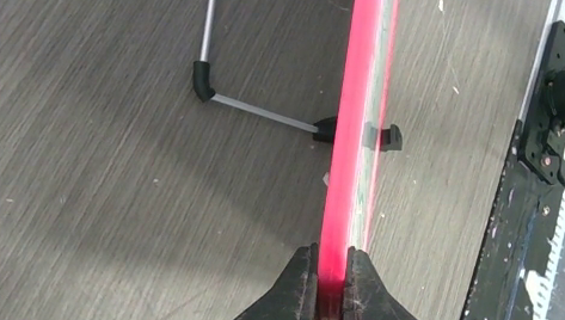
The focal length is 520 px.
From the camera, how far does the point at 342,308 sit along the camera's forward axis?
0.367 feet

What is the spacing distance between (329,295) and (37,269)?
22.6 cm

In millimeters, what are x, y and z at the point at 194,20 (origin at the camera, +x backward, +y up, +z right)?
(-355, 91, -57)

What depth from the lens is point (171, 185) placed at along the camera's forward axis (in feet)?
1.089

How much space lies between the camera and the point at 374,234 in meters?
0.414

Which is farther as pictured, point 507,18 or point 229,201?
point 507,18

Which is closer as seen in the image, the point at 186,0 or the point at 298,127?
the point at 186,0

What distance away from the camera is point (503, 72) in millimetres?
539

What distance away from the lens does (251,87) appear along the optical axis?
14.64 inches

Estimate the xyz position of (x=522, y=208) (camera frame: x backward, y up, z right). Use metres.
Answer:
(-0.526, -0.051, 0.257)

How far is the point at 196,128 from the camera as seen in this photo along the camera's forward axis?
0.346 metres

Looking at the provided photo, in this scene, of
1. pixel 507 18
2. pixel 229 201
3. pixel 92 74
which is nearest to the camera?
pixel 92 74

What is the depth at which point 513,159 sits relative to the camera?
527 millimetres

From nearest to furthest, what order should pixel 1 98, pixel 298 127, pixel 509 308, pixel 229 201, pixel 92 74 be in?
pixel 1 98
pixel 92 74
pixel 229 201
pixel 298 127
pixel 509 308

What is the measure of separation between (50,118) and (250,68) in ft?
0.440

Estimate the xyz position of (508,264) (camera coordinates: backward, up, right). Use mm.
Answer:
(-502, -107, 231)

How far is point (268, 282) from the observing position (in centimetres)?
35.8

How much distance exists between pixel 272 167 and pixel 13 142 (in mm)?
160

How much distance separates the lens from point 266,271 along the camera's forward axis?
358mm

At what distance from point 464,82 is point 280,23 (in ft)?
0.694

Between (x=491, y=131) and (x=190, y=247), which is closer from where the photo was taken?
(x=190, y=247)

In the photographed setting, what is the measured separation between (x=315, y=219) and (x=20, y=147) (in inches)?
7.73

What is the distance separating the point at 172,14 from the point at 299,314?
0.292 metres
